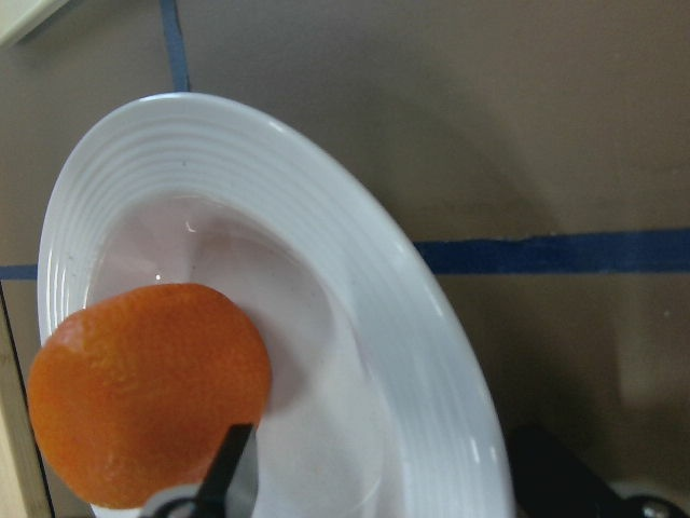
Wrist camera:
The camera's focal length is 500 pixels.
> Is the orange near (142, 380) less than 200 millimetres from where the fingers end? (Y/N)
Y
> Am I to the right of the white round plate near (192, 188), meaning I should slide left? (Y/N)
Y
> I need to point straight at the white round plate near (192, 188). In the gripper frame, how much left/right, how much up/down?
left: 62 millimetres; up: 81 millimetres
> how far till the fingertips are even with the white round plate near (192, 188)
7 millimetres
